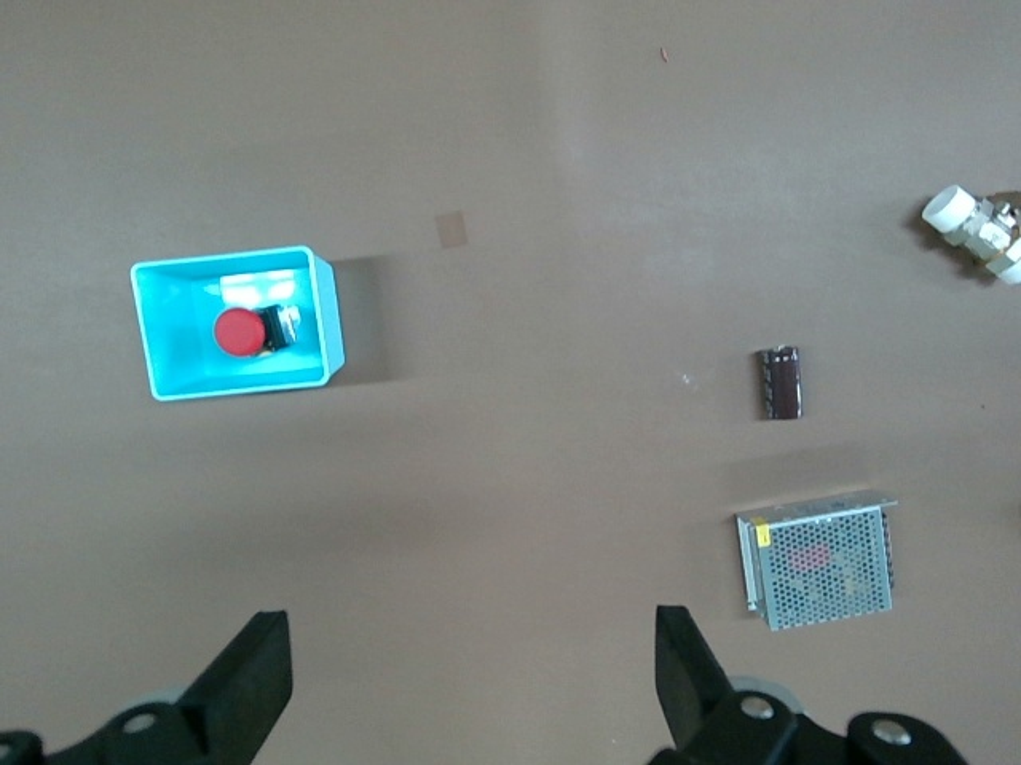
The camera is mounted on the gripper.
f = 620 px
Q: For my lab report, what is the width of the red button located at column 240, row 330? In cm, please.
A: Close to 3.9 cm.
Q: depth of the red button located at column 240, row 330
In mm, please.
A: About 475 mm from the camera.
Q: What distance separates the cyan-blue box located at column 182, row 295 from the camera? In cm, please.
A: Around 53.2 cm.
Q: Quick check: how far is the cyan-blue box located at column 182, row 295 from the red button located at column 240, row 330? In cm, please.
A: Best guess: 10.1 cm.
